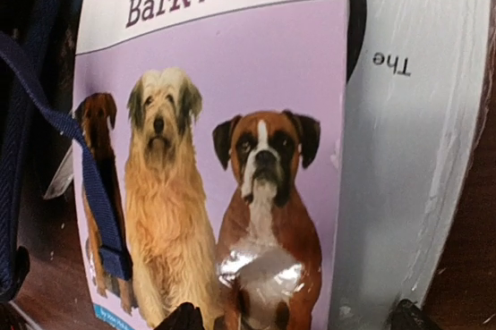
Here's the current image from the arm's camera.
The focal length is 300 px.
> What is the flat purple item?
It is a book with dogs on the cover.
> Estimate the left/right move needed to align the gripper with the dog book at <216, 169>. Give it in inches. No need to be exact.
left 1
> Figure out the distance from the fingertips to the point at <85, 150>. Give it in inches. No need to be exact. Number only.
5
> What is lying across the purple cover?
A dark blue strap
> What's the along-axis gap between the gripper tips and the dog book at <216, 169> in inches? No need to be exact. Number only.
1
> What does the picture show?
A purple book with three dogs on its cover lies on a dark wooden surface, with a blue strap across it and a pale, glossy item beside it.
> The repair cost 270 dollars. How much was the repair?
270 dollars
